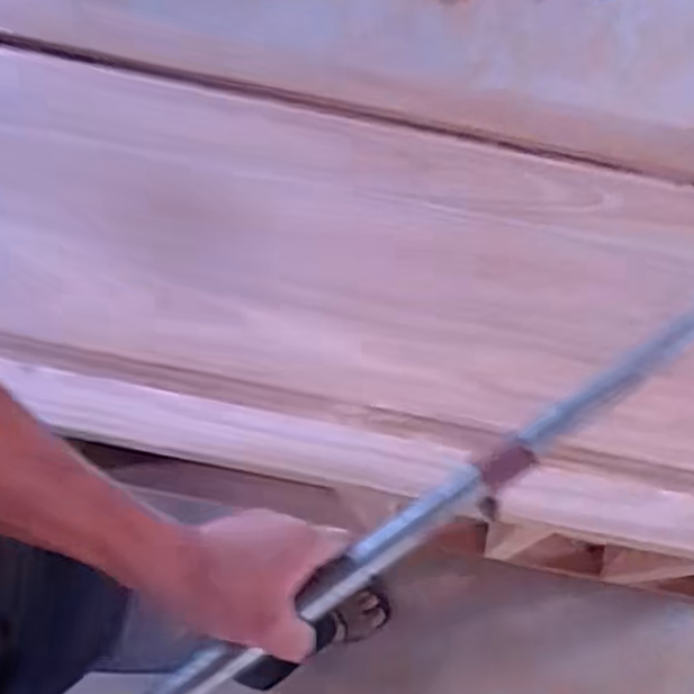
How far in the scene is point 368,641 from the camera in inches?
50.04

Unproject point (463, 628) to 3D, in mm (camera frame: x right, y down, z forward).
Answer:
(203, 484, 1252)

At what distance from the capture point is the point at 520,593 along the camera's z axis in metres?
1.241

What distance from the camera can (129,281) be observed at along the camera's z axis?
0.847 m

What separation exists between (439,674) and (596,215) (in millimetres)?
822

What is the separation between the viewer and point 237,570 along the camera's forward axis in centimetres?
47.3

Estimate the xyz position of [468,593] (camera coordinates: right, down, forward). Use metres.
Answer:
(0.212, 0.425, 1.261)

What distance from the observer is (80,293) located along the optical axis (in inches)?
33.50

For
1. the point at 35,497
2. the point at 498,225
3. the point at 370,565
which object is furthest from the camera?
the point at 498,225

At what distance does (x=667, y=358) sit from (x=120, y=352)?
53.3 centimetres

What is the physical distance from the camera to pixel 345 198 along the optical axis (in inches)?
34.22

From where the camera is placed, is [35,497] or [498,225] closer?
[35,497]

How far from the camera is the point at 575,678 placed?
1.188m

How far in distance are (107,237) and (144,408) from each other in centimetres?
19.3

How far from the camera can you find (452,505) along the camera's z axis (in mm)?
538

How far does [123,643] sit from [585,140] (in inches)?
27.28

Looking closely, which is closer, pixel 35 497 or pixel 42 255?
pixel 35 497

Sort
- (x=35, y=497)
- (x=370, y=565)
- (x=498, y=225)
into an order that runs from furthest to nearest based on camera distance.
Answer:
1. (x=498, y=225)
2. (x=370, y=565)
3. (x=35, y=497)

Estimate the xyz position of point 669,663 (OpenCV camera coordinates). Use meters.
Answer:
(0.540, 0.529, 1.164)

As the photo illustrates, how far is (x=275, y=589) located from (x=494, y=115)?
23.69 inches

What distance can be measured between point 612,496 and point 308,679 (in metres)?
0.762

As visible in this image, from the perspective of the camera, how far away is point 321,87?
93.7 centimetres
